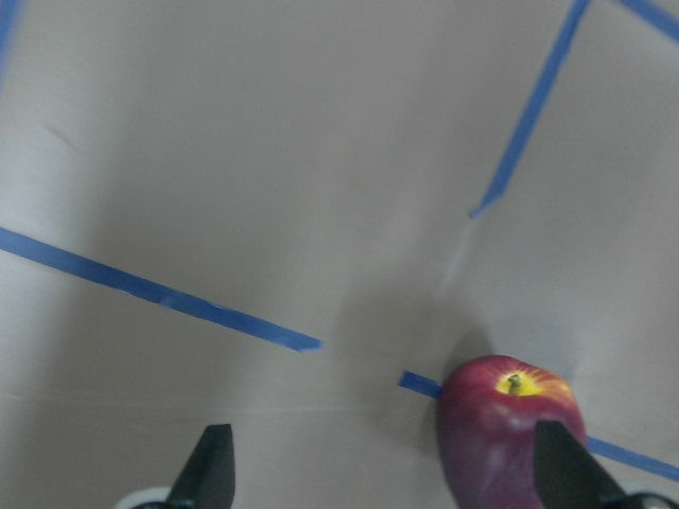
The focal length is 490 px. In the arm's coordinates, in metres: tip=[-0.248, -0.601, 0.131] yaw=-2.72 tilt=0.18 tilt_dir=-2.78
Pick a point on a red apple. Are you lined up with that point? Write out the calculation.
Red apple: pixel (524, 391)
Where the gripper would land: (324, 325)
Offset right in the picture: about 0.124 m
Offset up in the picture: about -0.048 m
Picture right, in the arm's axes = (cos(yaw), sin(yaw)) = (cos(-2.72), sin(-2.72)) = (-0.912, -0.409)
Picture up, in the arm's axes = (-sin(yaw), cos(yaw)) = (0.409, -0.912)
Move = offset right * picture right + offset up * picture up = 0.124 * (-0.912, -0.409) + (-0.048) * (0.409, -0.912) = (-0.133, -0.007) m
Target = tip + move = (-0.248, -0.601) + (-0.133, -0.007) = (-0.381, -0.608) m
Distance to move = sqrt((-0.133)^2 + (-0.007)^2) = 0.133 m
Lined up (within 0.02 m)? 0.133 >= 0.02, so no
